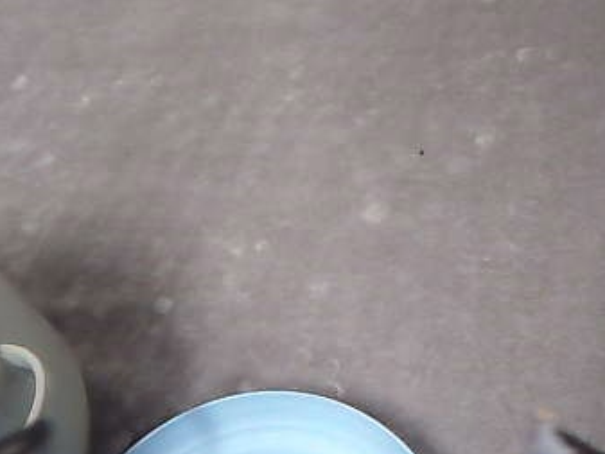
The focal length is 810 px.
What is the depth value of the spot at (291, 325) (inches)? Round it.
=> 19
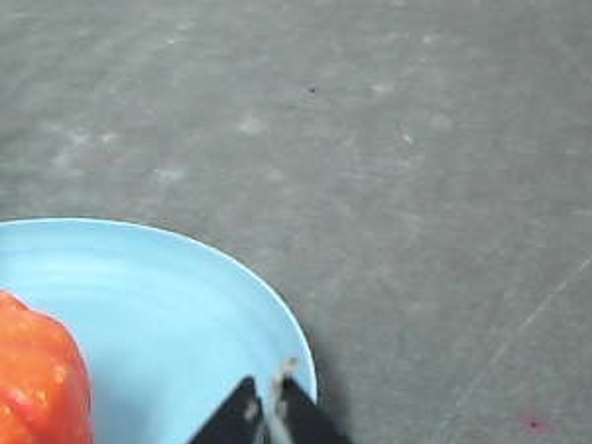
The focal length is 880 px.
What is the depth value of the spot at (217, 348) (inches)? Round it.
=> 12
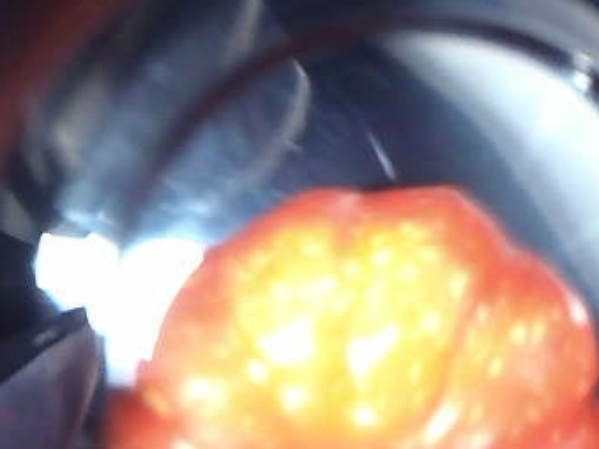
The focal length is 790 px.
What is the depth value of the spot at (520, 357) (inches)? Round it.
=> 4
